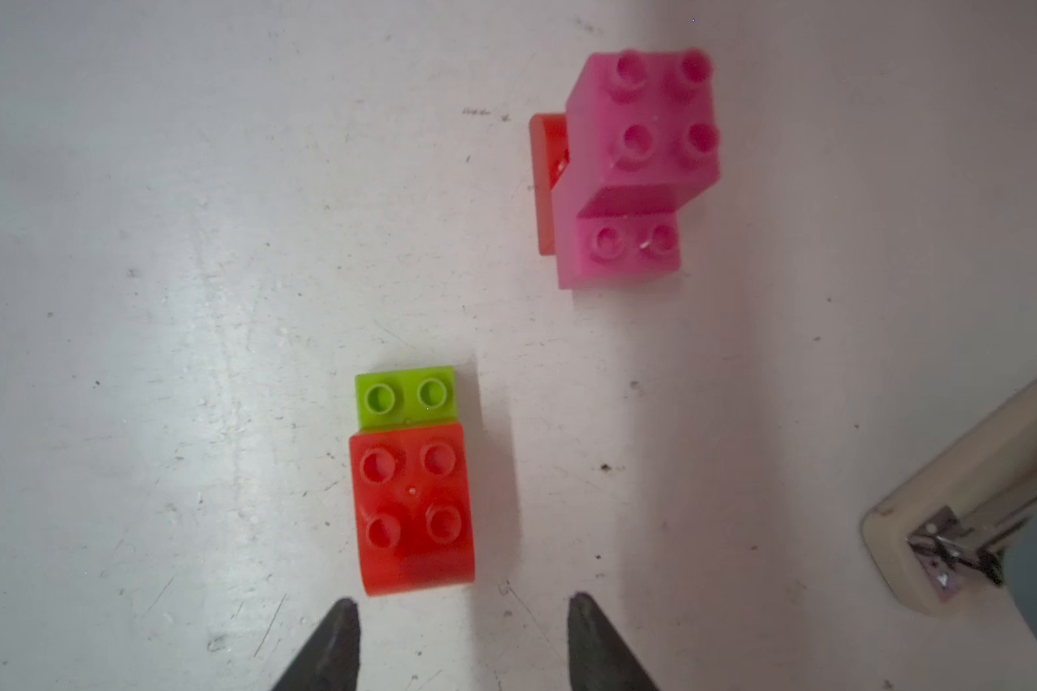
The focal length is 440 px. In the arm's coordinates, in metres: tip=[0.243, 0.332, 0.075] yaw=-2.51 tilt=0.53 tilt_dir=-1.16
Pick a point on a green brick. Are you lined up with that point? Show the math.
Green brick: pixel (403, 397)
Where the gripper would land: (458, 563)
Gap right in the image ≈ -0.017 m
Gap up in the image ≈ 0.045 m
Image right, in the arm's axes = (cos(yaw), sin(yaw)) = (cos(-2.51), sin(-2.51)) = (-0.807, -0.590)
Image up, in the arm's axes = (-sin(yaw), cos(yaw)) = (0.590, -0.807)
Move = gap right × image right + gap up × image up = -0.017 × (-0.807, -0.590) + 0.045 × (0.590, -0.807) = (0.040, -0.026) m
Goal = tip + move = (0.243, 0.332) + (0.040, -0.026) = (0.283, 0.306) m
Distance to move = √(0.040² + (-0.026)²) = 0.048 m
Lined up (within 0.02 m)? 0.048 ≥ 0.02, so no
